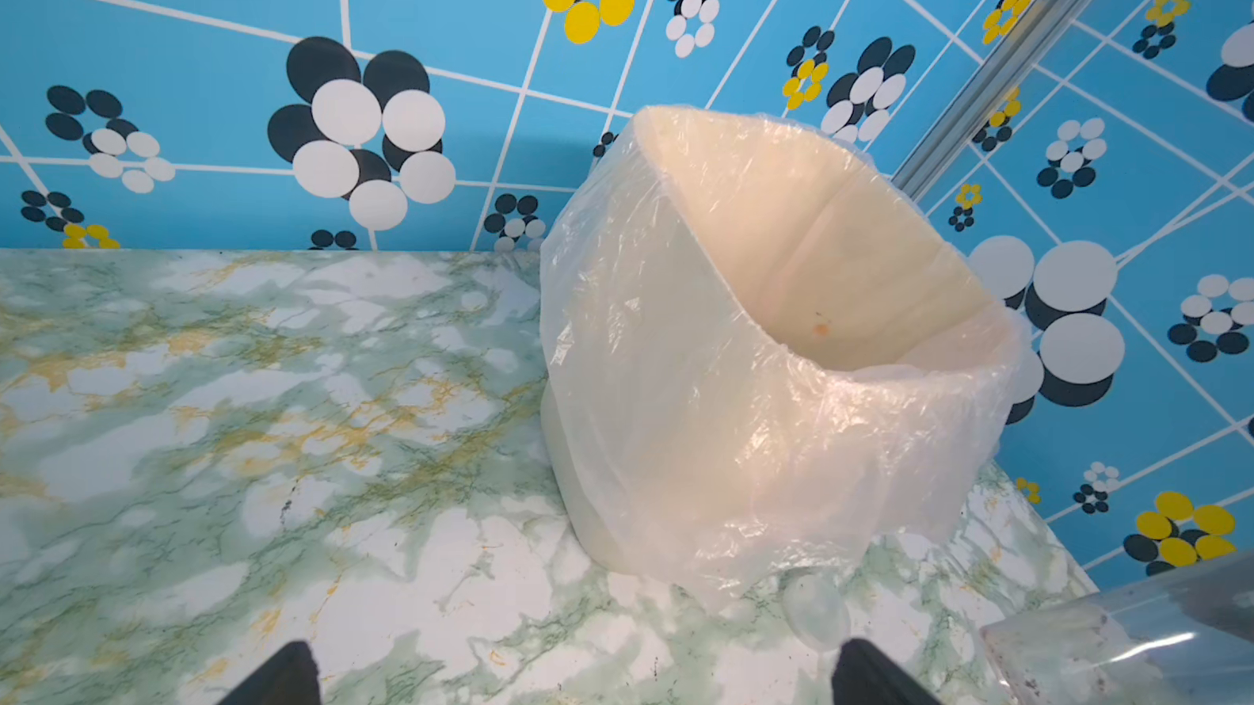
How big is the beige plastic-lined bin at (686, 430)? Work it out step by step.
Physical size ≈ 25.1 cm
Edge pixels: (542, 293), (997, 445)
Apparent size = √((997 - 542)² + (445 - 293)²) = 480 px
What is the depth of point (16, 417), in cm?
35.7
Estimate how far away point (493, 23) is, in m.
0.453
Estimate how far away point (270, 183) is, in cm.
48.7
